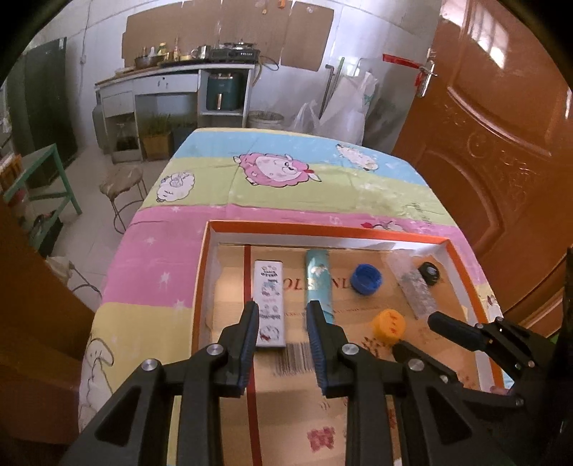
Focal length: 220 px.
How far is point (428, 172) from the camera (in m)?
0.671
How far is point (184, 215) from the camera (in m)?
0.228
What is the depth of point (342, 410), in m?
0.129
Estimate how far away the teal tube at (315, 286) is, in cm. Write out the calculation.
Real size: about 2.2 cm
Edge pixels: (306, 287), (332, 285)
Apparent size = sqrt((332 - 306)^2 + (287 - 285)^2) = 26 px
Depth = focal length * real size / apparent size = 220 * 2.2 / 26 = 18.6 cm
